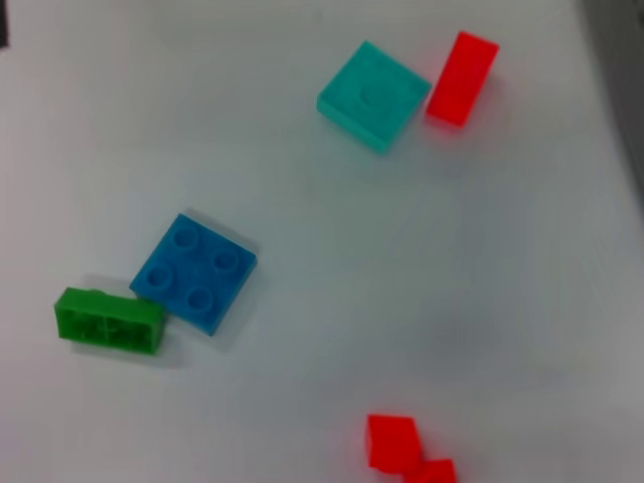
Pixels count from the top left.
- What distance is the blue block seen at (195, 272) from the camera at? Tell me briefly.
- 203 millimetres.
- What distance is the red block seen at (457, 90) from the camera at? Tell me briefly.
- 226 millimetres.
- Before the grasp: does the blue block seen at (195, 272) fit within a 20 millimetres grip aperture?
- no
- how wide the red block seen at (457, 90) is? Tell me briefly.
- Just about 15 millimetres.
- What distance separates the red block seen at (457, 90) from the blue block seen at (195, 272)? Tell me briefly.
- My estimate is 116 millimetres.
